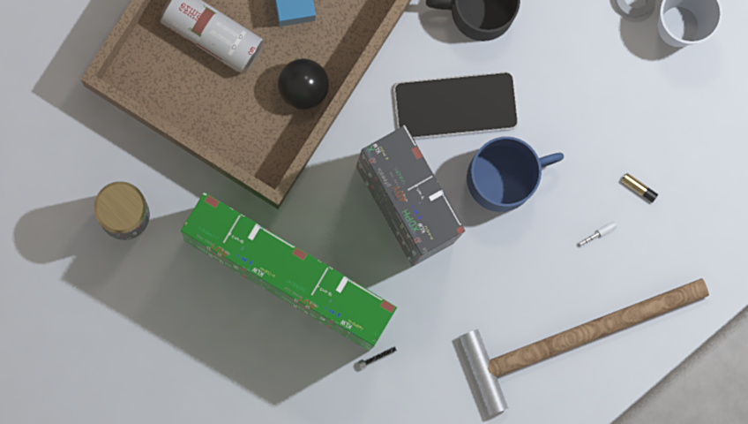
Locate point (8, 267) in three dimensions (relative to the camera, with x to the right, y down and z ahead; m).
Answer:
(-0.475, 0.072, 3.669)

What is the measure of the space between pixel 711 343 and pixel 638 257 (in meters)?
0.780

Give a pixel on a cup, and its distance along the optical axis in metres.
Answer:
(689, 21), 3.726 metres

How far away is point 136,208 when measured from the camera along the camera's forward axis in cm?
355.9

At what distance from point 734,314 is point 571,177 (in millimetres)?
279

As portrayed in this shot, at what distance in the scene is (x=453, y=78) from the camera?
3703 mm

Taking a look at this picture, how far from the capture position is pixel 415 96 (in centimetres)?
369.9

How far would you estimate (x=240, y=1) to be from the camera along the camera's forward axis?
12.160 feet

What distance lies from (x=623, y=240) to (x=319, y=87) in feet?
1.468

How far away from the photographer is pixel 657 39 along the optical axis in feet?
12.226

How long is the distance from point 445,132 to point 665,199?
0.303 meters

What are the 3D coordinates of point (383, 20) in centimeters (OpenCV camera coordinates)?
(1.2, -24.6, 363.9)

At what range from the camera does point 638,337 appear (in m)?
3.692

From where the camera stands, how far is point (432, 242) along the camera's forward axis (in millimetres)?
3471

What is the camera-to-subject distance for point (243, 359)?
367.0 cm

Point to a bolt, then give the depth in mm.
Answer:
(376, 358), 3668 mm
